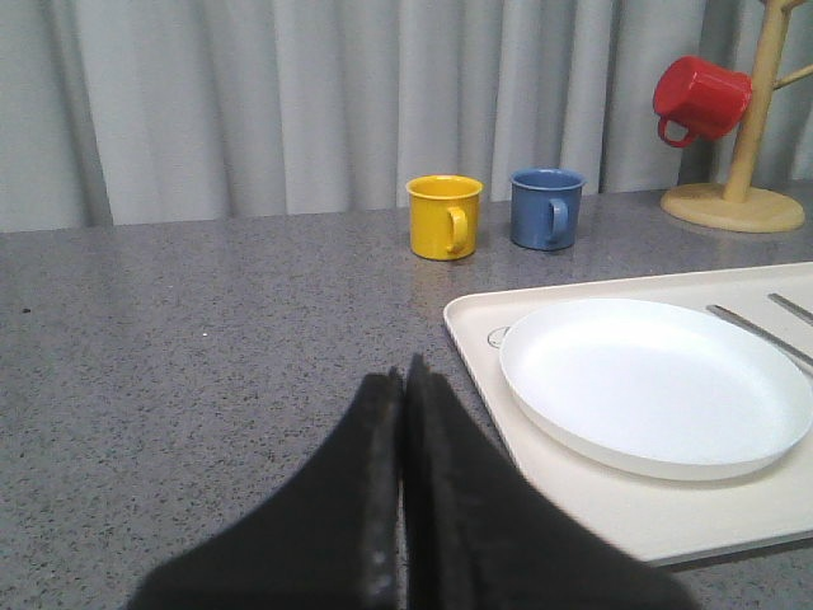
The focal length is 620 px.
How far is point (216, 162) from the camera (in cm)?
73.6
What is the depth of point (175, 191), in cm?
73.6
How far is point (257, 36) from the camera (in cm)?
70.1
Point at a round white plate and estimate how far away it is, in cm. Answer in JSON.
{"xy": [658, 390], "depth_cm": 41.4}
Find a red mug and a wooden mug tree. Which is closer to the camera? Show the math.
Red mug: at (701, 95), depth ≈ 65.5 cm
Wooden mug tree: at (734, 206), depth ≈ 73.3 cm
Compare the depths: 65.5 < 73.3
Closer: red mug
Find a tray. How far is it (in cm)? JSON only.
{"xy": [665, 521], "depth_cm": 31.4}
